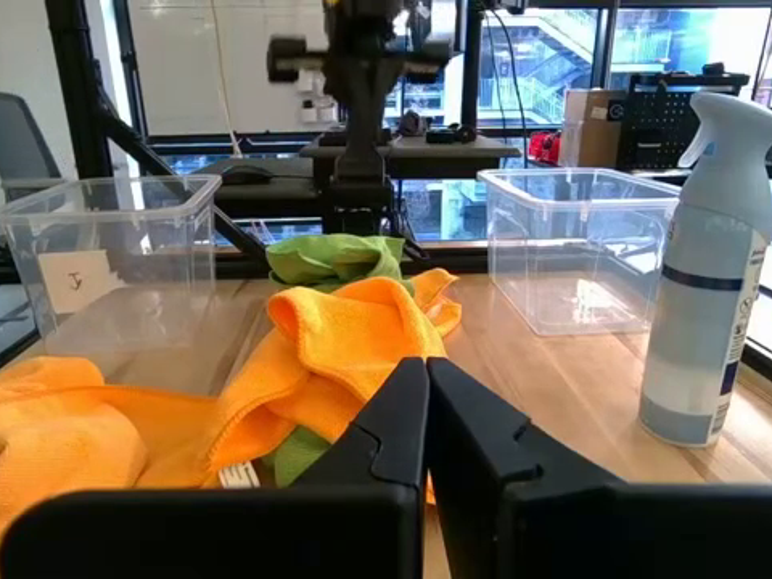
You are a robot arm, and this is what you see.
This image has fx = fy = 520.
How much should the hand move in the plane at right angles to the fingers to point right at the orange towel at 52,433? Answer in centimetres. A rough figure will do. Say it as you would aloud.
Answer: Left twenty centimetres, down thirteen centimetres
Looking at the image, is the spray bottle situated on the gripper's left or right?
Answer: Right
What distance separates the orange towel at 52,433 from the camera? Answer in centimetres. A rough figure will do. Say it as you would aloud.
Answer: Thirty centimetres
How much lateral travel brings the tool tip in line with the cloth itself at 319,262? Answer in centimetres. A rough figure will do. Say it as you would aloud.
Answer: Left six centimetres
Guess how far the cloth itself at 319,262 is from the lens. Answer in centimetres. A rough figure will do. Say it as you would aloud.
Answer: Forty-three centimetres
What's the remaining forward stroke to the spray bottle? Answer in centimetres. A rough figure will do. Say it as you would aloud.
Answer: Twenty-three centimetres
